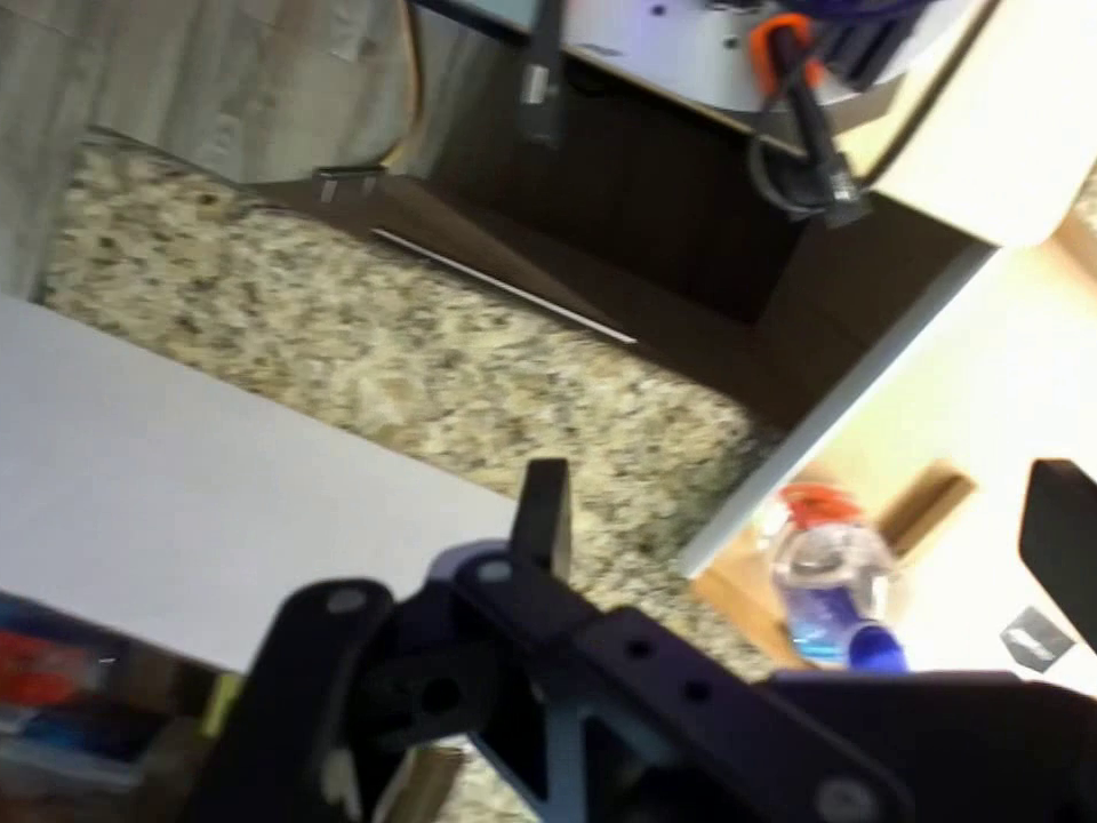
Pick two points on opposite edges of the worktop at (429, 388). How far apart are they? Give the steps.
True span ≈ 45.5 cm
Opposite edges: (61, 210), (704, 521)
Span in the image = √((704 − 61)² + (521 − 210)²) = 714 px
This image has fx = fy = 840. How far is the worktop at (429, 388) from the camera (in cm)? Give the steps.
Distance from the camera = focal length × true span ÷ span in the image = 840 × 45.5 ÷ 714 = 53.5 cm
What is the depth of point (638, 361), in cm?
54.2
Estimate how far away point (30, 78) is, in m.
1.34
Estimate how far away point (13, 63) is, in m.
1.33
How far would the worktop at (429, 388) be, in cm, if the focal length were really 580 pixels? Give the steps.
Distance from the camera = focal length × true span ÷ span in the image = 580 × 45.5 ÷ 714 = 37.0 cm
